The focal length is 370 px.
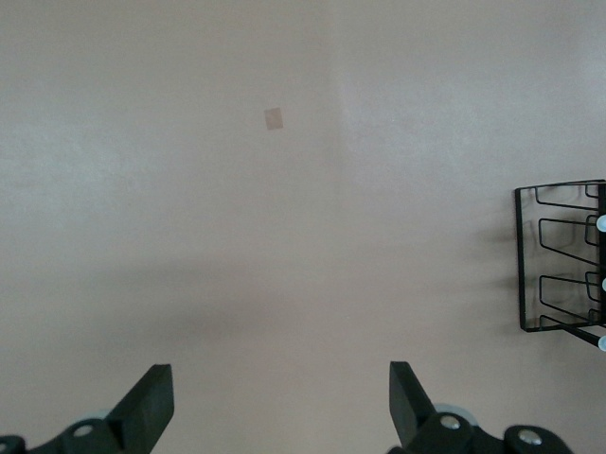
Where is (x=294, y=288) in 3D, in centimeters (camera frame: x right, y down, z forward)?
(-1.7, 8.8, 57.1)

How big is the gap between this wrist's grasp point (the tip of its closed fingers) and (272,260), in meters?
0.405

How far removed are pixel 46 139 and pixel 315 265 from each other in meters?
0.448

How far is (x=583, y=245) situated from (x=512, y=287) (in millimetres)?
126

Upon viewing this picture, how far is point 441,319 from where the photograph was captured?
0.577m

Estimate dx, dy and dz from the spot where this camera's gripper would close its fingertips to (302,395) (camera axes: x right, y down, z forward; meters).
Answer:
(0.005, 0.204, 0.425)

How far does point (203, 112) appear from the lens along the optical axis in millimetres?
543

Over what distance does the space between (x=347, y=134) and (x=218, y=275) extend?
292 mm

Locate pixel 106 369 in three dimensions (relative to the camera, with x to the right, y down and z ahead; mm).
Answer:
(-320, 222, 585)

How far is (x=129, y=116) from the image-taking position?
0.543 meters

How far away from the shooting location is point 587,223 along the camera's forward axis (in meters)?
0.548

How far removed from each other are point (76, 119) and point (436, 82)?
0.539 metres

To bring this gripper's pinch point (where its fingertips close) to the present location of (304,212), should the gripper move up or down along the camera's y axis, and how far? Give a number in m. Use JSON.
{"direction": "up", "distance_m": 0.091}

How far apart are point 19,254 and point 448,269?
667 millimetres

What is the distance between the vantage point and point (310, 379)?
587 millimetres

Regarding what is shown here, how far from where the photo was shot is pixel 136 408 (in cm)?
11.8

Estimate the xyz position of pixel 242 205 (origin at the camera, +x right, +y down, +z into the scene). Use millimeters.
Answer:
(-96, -39, 558)

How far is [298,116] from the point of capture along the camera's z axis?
544mm

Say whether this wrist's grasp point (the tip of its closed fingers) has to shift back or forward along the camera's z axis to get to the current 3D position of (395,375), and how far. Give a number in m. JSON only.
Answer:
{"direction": "back", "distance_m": 0.025}

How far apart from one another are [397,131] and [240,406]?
19.57 inches

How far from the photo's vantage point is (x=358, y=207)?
1.831 feet

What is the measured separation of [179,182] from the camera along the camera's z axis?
0.554 m

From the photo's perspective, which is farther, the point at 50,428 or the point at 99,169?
the point at 50,428

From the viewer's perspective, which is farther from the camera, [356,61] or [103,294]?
[103,294]
